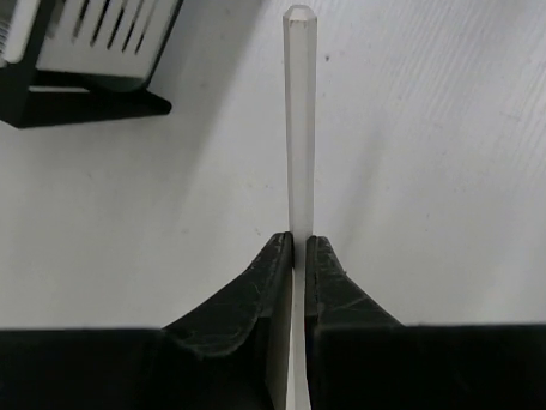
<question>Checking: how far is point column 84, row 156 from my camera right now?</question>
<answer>300 mm.</answer>
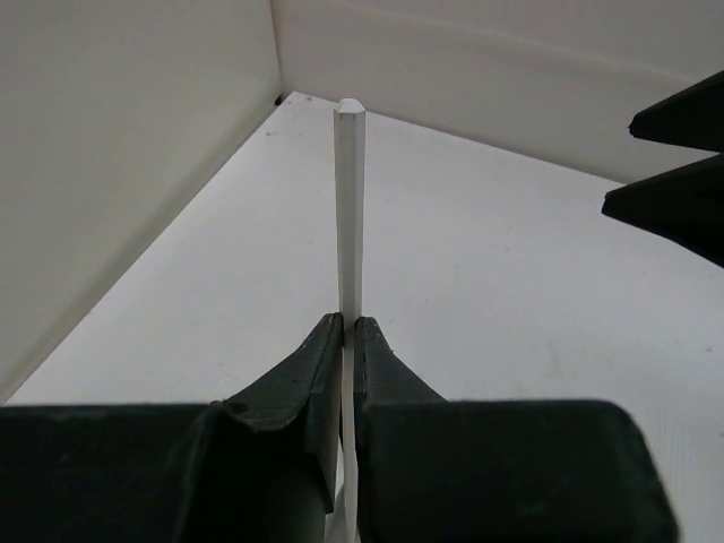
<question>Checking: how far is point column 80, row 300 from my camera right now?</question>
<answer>467 mm.</answer>
